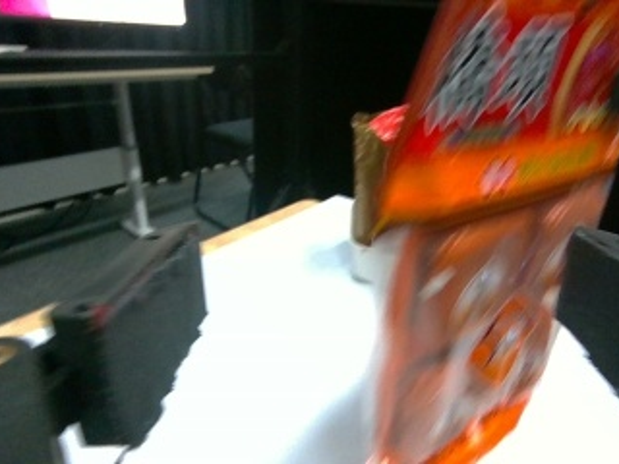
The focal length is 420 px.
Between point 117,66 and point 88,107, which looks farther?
point 88,107

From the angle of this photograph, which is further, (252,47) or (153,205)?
(153,205)

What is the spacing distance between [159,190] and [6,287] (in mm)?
1029

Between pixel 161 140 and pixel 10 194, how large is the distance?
38.34 inches

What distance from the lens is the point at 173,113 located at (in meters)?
2.419

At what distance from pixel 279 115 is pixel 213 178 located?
1192mm

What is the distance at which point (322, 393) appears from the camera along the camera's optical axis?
348 mm

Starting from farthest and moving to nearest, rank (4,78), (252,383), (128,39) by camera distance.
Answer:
(128,39) → (4,78) → (252,383)

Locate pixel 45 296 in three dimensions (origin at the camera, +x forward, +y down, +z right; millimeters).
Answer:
(1532, 226, -916)

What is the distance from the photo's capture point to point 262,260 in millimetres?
541

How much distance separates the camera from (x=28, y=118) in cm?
165.4

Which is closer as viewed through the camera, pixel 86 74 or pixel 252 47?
pixel 86 74

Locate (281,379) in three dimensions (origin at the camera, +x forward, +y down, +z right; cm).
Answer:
(36.1, 12.6, -2.3)

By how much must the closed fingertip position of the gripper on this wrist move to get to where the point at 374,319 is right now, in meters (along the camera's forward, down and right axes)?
(0.325, 0.085, 0.050)

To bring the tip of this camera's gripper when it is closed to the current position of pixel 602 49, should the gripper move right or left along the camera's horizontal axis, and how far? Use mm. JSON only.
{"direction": "right", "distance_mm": 103}

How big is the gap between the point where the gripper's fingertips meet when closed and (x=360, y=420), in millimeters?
255

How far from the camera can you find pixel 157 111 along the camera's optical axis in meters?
2.352

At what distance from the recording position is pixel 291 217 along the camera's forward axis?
66.2cm

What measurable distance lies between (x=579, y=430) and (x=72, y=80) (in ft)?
3.929

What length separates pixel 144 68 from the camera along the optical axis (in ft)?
3.823

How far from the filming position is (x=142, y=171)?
2429 mm

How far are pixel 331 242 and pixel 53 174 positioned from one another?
1456 mm

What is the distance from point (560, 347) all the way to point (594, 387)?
5.3 centimetres

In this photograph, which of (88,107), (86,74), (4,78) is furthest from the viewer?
(88,107)

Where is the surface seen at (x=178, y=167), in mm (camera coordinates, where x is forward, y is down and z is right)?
(2575, -387, -773)

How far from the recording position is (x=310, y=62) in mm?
1453

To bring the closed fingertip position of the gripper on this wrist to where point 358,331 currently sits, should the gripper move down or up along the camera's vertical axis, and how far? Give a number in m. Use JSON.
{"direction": "down", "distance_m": 0.092}
